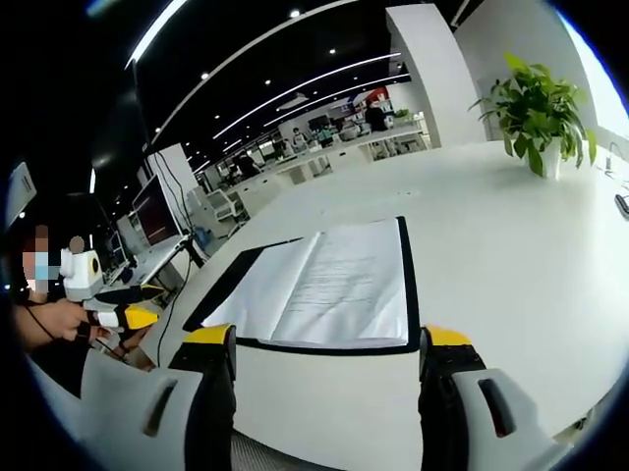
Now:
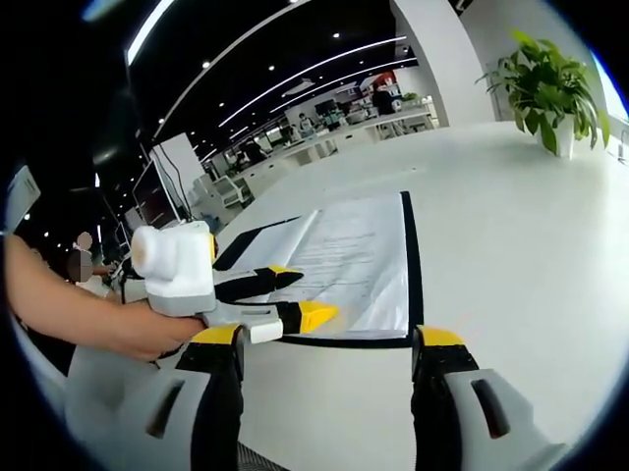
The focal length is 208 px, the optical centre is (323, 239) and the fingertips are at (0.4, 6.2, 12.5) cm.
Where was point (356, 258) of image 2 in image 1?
[360, 279]
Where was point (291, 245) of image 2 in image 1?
[298, 266]
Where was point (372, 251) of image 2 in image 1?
[374, 273]
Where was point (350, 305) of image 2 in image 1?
[357, 318]
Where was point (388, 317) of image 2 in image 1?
[391, 327]
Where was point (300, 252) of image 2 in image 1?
[307, 272]
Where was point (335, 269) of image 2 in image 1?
[341, 288]
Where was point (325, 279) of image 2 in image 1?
[333, 296]
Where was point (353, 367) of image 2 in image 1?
[361, 370]
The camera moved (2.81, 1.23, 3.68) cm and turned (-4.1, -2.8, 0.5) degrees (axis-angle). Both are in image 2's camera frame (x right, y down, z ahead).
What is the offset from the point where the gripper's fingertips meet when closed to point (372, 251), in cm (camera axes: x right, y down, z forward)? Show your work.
In image 1: (374, 273)
Lens distortion: small
Without the rotation = (374, 273) rotated by (4.1, 2.8, -0.5) degrees = (385, 258)
Parallax in x = 385 - 372 = 13 px
Pixels from centre = 385 - 323 = 62 px
Depth = (focal length · move right - pixels from centre · move ahead) / parallax = (208 · 2.81 - 62 · 3.68) / 13 = (584.48 - 228.16) / 13 = 356.32 / 13 = 27.4 cm
Right of the camera ≈ 6.7 cm
Down from the camera ≈ 1.6 cm
Offset = (right, down, depth) - fingertips = (6.7, 1.6, 27.4) - (0.4, 6.2, 12.5) = (6.3, -4.6, 14.9) cm
Between the fingers? no
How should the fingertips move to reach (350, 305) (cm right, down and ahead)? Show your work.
In image 1: (357, 318)
Lens distortion: too large to triangulate
Depth ≈ 21.0 cm
Right of the camera ≈ 2.9 cm
Down from the camera ≈ 7.0 cm
Offset = (right, down, depth) - fingertips = (2.9, 7.0, 21.0) - (0.4, 6.2, 12.5) = (2.5, 0.8, 8.5) cm
Between the fingers? no
